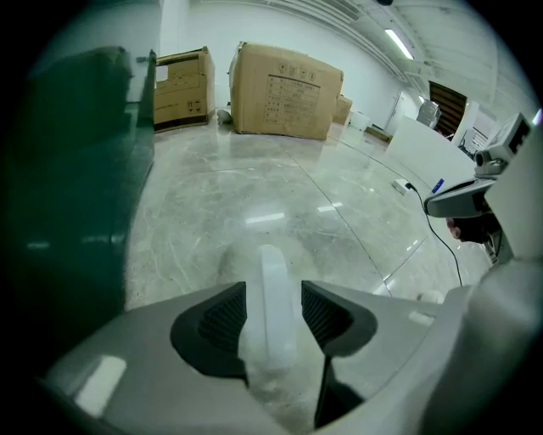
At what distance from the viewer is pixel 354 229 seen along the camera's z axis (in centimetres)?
25.6

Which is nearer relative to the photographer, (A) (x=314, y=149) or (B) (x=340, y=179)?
(B) (x=340, y=179)

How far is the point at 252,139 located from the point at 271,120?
161 millimetres

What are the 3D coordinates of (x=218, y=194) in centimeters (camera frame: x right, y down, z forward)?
(-11.9, -5.7, 27.0)

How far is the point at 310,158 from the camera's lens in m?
0.475

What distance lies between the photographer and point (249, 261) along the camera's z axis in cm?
18.5

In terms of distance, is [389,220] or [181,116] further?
[181,116]

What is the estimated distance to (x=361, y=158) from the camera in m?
0.641

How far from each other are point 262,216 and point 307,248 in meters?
0.102

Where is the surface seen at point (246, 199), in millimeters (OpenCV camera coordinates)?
(-55, -44, 270)

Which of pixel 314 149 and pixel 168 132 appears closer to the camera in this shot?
pixel 314 149

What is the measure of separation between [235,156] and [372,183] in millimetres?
540

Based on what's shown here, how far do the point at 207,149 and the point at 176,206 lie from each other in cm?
30.7

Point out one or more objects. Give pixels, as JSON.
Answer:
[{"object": "dark green bathtub", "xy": [68, 169]}]

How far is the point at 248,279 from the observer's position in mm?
163

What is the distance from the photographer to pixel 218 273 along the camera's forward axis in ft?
0.547

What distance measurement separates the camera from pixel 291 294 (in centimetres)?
14.6

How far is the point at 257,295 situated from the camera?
137 millimetres
